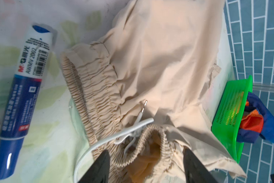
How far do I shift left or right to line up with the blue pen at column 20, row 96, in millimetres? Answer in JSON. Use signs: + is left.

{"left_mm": 110}

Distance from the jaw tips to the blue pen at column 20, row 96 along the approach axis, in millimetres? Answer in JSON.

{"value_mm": 32}

